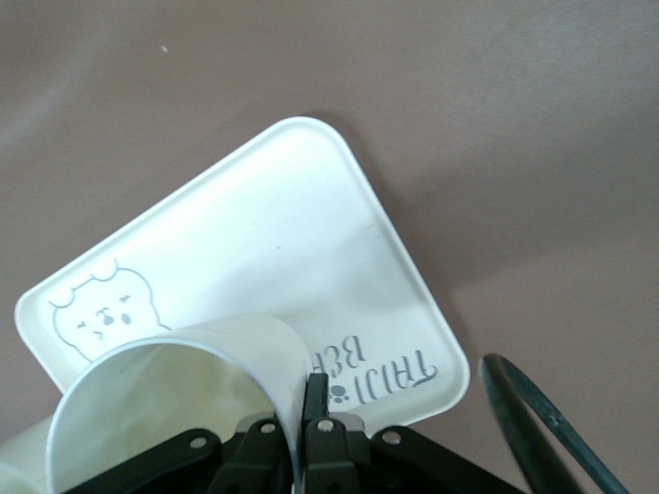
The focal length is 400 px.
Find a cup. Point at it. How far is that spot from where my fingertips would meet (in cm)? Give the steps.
Where the fingertips would meet: at (305, 393), depth ≈ 16.4 cm
Cup: at (211, 375), depth ≈ 19.9 cm
Forward = object depth - fingertip depth = 19.9 - 16.4 = 3.5 cm
Right of the fingertips ≈ -5.0 cm
Down from the fingertips ≈ 0.4 cm
Straight-line distance = √(forward² + right² + down²) = √(3.5² + (-5.0)² + 0.4²) = 6.1 cm
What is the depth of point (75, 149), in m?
0.287
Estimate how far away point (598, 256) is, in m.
0.241
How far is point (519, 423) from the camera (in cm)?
11.9
